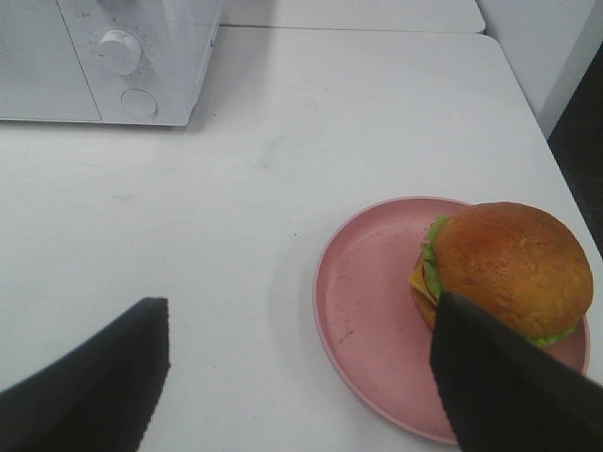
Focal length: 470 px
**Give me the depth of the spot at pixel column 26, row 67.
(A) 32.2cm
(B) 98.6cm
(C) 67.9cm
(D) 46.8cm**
D

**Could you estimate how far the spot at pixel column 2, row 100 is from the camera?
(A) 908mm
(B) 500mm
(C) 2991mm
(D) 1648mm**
B

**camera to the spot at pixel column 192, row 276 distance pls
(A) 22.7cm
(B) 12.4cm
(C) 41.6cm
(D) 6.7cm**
C

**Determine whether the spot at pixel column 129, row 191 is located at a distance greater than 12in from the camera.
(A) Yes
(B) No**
A

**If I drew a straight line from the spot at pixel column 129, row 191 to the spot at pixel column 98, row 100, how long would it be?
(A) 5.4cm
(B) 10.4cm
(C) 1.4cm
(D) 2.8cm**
B

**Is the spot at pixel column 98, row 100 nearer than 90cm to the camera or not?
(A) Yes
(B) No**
A

